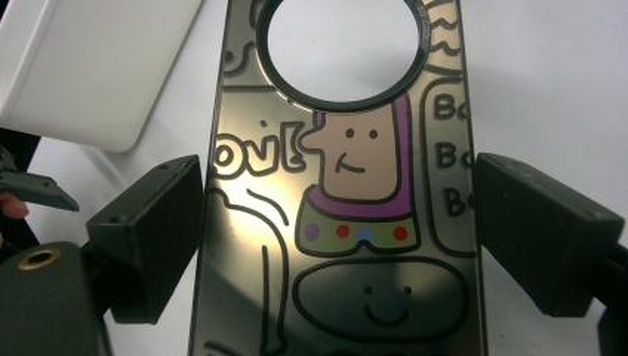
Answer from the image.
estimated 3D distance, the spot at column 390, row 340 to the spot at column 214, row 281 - 0.046 m
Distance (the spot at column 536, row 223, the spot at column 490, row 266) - 0.064 m
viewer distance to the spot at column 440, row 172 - 0.081 m
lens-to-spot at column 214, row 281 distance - 0.081 m
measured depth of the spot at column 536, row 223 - 0.071 m
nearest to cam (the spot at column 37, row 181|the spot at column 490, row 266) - The spot at column 490, row 266
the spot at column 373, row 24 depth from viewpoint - 0.180 m
